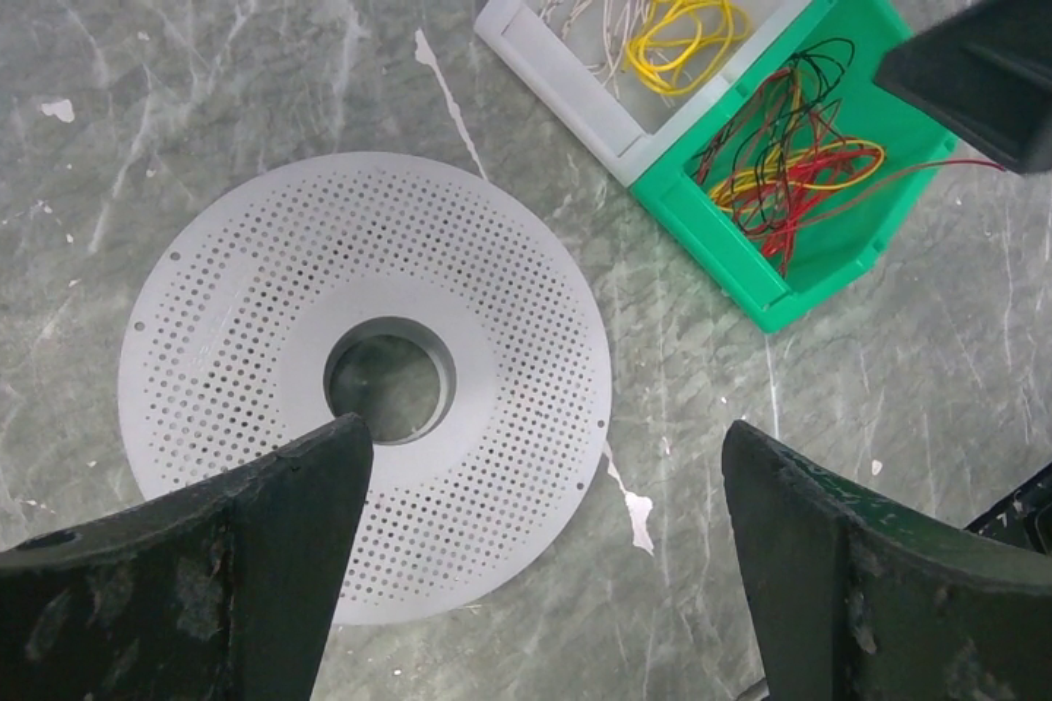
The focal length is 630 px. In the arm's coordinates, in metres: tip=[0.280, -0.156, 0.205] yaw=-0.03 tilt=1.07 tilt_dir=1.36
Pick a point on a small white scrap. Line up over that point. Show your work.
Small white scrap: pixel (57, 110)
Spot straight below the gripper: (457, 437)
Error right in the picture ~ -0.186 m
Error up in the picture ~ 0.151 m
Picture right, in the arm's axes = (cos(yaw), sin(yaw)) = (cos(-0.03), sin(-0.03)) = (1.000, -0.030)
Picture up, in the arm's axes = (-sin(yaw), cos(yaw)) = (0.030, 1.000)
Move = error right * picture right + error up * picture up = -0.186 * (1.000, -0.030) + 0.151 * (0.030, 1.000) = (-0.181, 0.157) m
Goal = tip + move = (0.280, -0.156) + (-0.181, 0.157) = (0.099, 0.001) m
Distance to move = sqrt((-0.181)**2 + 0.157**2) = 0.240 m
Lined up to begin with (within 0.02 m)? 0.240 >= 0.02, so no
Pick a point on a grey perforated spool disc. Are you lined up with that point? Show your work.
Grey perforated spool disc: pixel (363, 237)
Spot straight below the gripper: (457, 437)
Error right in the picture ~ -0.045 m
Error up in the picture ~ 0.084 m
Picture right, in the arm's axes = (cos(yaw), sin(yaw)) = (cos(-0.03), sin(-0.03)) = (1.000, -0.030)
Picture up, in the arm's axes = (-sin(yaw), cos(yaw)) = (0.030, 1.000)
Move = error right * picture right + error up * picture up = -0.045 * (1.000, -0.030) + 0.084 * (0.030, 1.000) = (-0.042, 0.085) m
Goal = tip + move = (0.280, -0.156) + (-0.042, 0.085) = (0.238, -0.071) m
Distance to move = sqrt((-0.042)**2 + 0.085**2) = 0.095 m
Lined up (within 0.02 m)? 0.095 >= 0.02, so no
